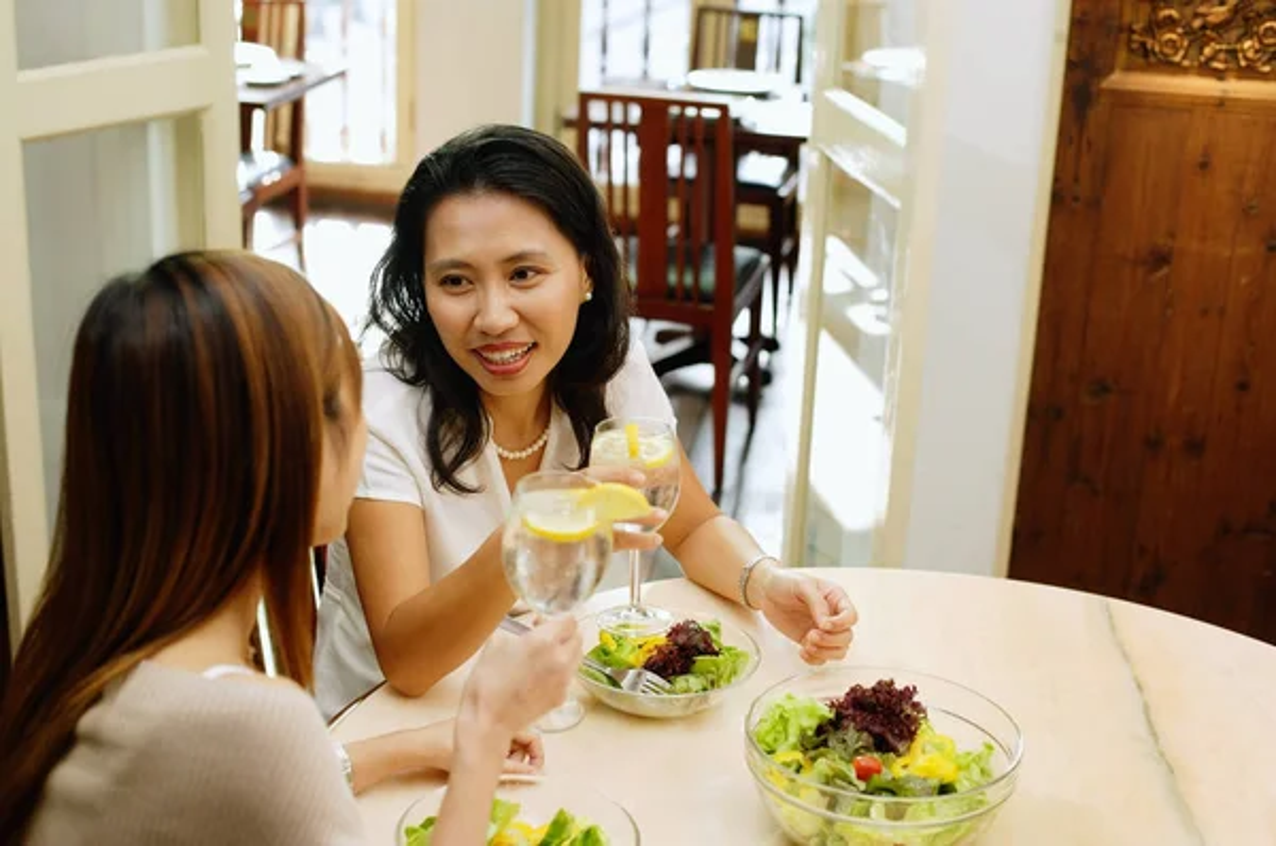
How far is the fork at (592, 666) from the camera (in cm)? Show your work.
Endpoints: (500, 623), (666, 694)
Actual size ≈ 17.1 cm
Size in pixels = √((666 - 500)² + (694 - 623)²) = 181 px
Focal length ≈ 1600 px
Distance = focal length · actual size / size in pixels = 1600 · 17.1 / 181 = 151.2 cm
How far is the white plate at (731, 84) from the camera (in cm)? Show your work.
Endpoints: (686, 77), (788, 87)
Actual size ≈ 34.5 cm
Size in pixels = √((788 - 686)² + (87 - 77)²) = 102 px
Distance = focal length · actual size / size in pixels = 1600 · 34.5 / 102 = 541.2 cm
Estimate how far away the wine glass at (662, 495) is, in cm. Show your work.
Endpoints: (638, 417), (637, 629)
Actual size ≈ 19.3 cm
Size in pixels = √((638 - 637)² + (629 - 417)²) = 212 px
Distance = focal length · actual size / size in pixels = 1600 · 19.3 / 212 = 145.7 cm
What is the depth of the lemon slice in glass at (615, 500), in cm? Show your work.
Endpoints: (581, 501), (648, 502)
Actual size ≈ 5.5 cm
Size in pixels = √((648 - 581)² + (502 - 501)²) = 67 px
Distance = focal length · actual size / size in pixels = 1600 · 5.5 / 67 = 131.3 cm
